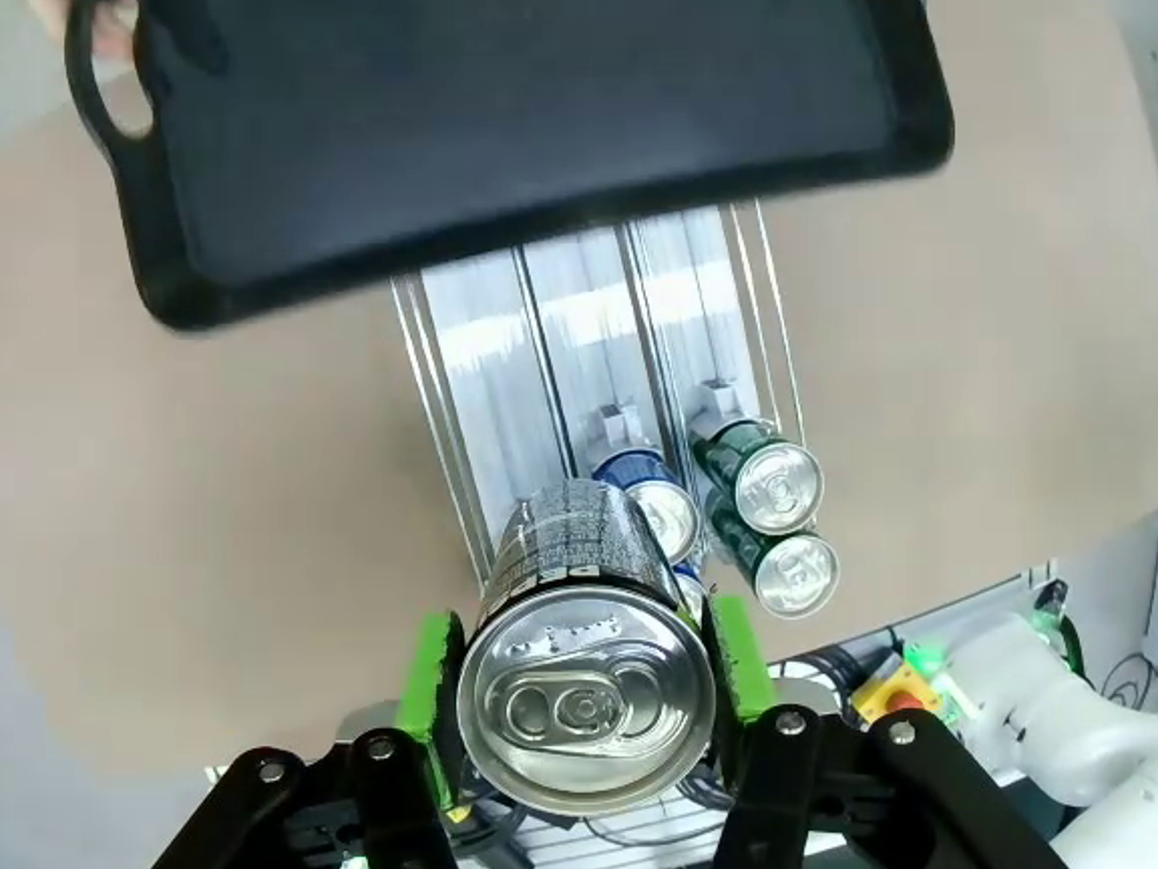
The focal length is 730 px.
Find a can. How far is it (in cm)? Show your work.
Pixel: (584, 682)
Edges: (459, 703), (683, 607)
Span in pixels = sqrt((683 - 459)^2 + (703 - 607)^2) = 244 px
Actual span ≈ 4.4 cm
Depth = focal length * actual span / span in pixels = 730 * 4.4 / 244 = 13.2 cm
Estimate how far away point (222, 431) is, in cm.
52.2
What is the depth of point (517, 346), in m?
0.501
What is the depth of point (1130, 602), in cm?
80.9
